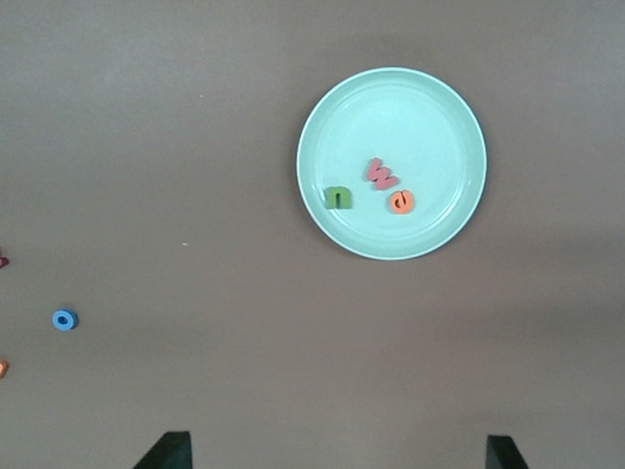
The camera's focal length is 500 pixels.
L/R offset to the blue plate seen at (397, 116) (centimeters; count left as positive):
-4
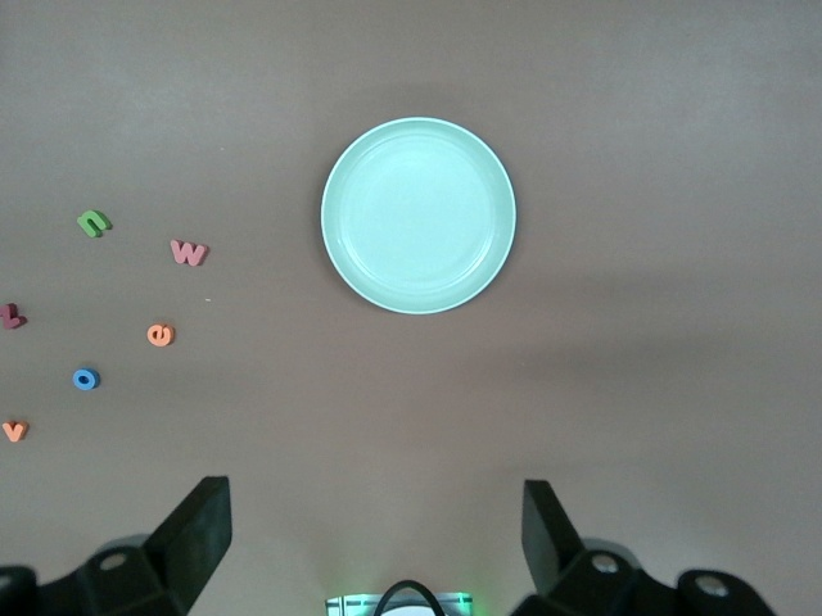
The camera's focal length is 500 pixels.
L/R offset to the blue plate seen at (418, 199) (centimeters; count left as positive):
-2
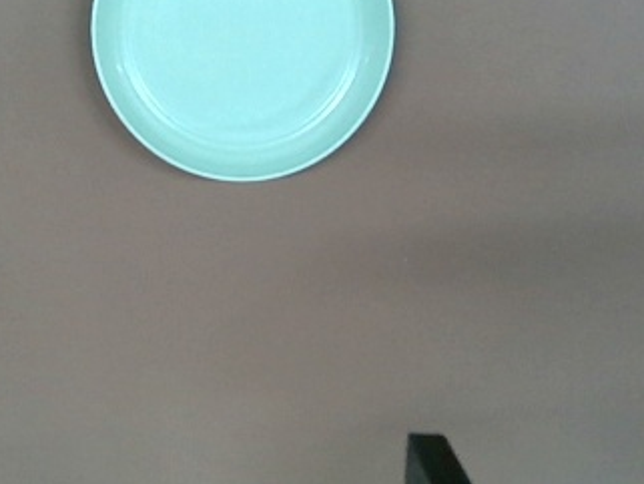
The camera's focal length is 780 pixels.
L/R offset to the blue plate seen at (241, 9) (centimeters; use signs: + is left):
-2
